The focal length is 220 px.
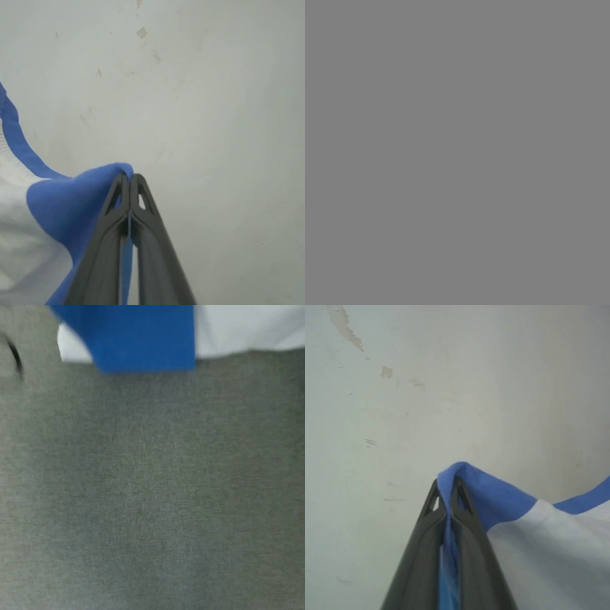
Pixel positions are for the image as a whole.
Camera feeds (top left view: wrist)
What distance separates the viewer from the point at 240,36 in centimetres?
32.0

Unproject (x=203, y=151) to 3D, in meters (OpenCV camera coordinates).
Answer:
(0.077, -0.002, 0.356)

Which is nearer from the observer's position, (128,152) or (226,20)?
(226,20)

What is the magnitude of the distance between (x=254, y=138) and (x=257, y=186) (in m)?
0.069

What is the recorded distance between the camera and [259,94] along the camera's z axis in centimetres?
32.5

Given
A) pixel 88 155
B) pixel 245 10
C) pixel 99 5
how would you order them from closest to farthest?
1. pixel 245 10
2. pixel 99 5
3. pixel 88 155

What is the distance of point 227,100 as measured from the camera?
1.111ft

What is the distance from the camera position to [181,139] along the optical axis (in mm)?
366

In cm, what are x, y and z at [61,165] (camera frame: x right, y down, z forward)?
(-19.7, 2.8, 47.2)

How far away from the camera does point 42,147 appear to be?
1.573 feet

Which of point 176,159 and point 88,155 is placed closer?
point 176,159

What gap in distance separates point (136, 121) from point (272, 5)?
0.249 meters

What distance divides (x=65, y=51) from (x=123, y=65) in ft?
0.395

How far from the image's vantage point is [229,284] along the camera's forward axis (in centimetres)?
39.0

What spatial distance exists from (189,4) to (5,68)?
0.401 meters

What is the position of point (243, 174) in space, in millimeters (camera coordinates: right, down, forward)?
(130, 32, 341)

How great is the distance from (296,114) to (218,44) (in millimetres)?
144

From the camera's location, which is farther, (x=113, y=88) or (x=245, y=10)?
(x=113, y=88)

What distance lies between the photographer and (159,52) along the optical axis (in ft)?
1.178

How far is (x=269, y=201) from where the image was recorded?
1.101 feet

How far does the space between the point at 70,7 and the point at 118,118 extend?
0.214m

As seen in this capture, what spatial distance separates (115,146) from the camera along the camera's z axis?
16.04 inches

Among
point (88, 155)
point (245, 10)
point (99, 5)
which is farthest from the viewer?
point (88, 155)
